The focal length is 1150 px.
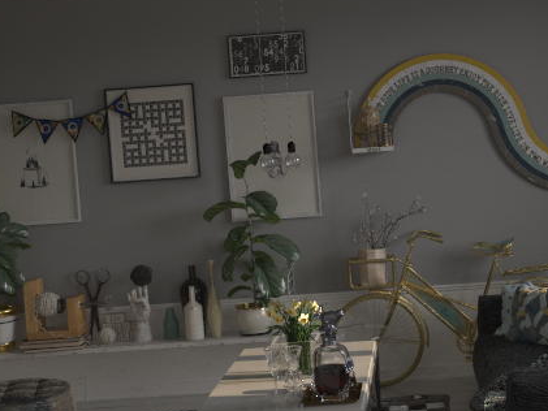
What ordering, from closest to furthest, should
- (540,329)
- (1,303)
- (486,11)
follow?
(540,329), (486,11), (1,303)

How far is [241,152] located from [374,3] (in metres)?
1.28

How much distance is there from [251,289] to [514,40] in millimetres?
2316

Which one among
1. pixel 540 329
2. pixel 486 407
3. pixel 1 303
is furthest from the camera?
pixel 1 303

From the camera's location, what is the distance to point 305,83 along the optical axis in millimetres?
7347

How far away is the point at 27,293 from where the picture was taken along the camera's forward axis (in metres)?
7.40

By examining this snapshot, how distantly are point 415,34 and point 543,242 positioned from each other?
1.56 metres

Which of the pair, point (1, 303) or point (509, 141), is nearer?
point (509, 141)

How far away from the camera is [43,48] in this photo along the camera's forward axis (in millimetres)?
7537

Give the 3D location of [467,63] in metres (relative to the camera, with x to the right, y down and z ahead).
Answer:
(1.22, -0.90, 7.17)

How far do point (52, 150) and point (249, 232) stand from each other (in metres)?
1.37

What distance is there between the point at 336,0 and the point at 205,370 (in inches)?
99.4

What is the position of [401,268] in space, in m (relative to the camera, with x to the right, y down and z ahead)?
(0.82, 0.40, 7.36)

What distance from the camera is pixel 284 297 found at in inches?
293

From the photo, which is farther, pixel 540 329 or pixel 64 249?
pixel 64 249

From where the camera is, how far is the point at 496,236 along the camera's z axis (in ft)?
23.8

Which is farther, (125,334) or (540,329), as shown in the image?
(125,334)

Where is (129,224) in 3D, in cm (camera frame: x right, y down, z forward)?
(-92, 12, 755)

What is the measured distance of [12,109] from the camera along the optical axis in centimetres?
757

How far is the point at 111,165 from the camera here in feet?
24.6

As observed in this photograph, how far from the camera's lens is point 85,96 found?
753 centimetres

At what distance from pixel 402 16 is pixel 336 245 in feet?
5.00

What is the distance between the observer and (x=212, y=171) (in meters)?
7.46
